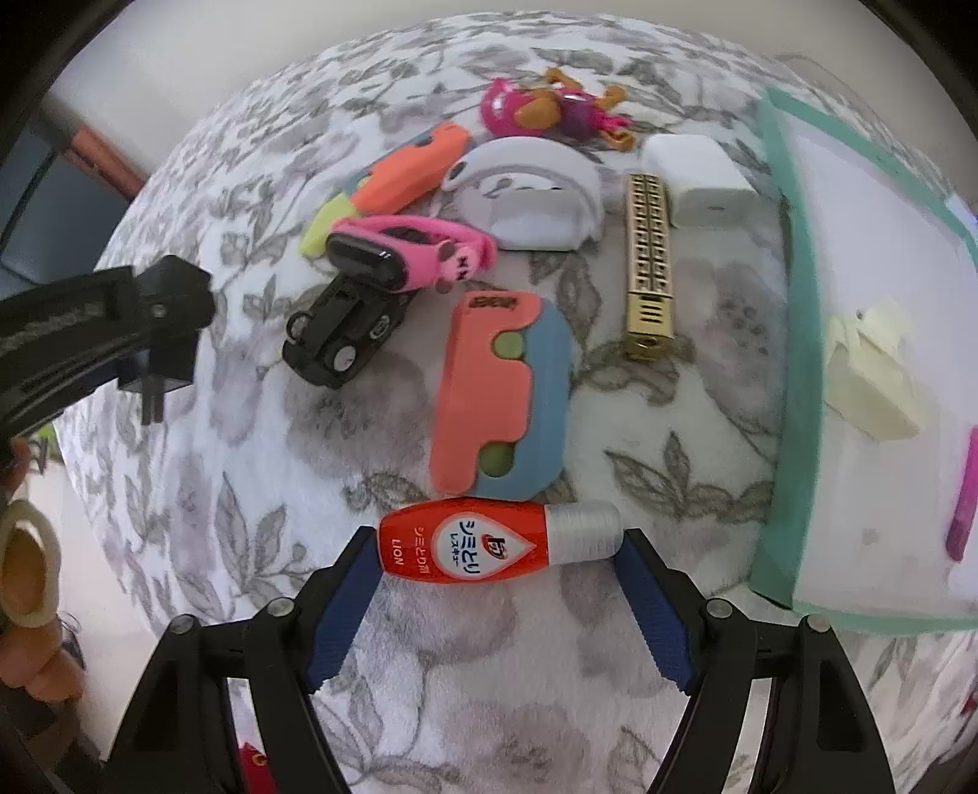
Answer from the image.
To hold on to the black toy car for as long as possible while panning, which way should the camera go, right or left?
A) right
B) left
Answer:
B
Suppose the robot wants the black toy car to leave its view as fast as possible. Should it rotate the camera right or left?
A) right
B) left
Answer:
A
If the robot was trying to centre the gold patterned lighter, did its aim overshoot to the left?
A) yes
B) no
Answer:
A
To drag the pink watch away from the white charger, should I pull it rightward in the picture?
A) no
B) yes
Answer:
A
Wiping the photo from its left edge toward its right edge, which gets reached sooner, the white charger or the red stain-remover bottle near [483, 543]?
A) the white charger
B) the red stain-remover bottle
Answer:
B
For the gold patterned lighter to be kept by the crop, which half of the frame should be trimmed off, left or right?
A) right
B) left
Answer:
B
